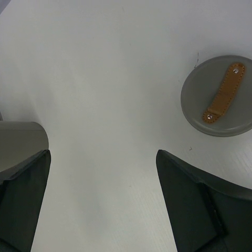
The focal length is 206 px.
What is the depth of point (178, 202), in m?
0.107
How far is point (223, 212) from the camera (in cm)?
6.7
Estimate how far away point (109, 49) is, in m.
0.374
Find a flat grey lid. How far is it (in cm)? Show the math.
Pixel: (226, 95)
Opposite edges: (225, 56), (225, 136)
Apparent size = 136 - 56 = 80 px
Real size ~ 10.4 cm
Depth = focal length * real size / apparent size = 206 * 10.4 / 80 = 26.8 cm
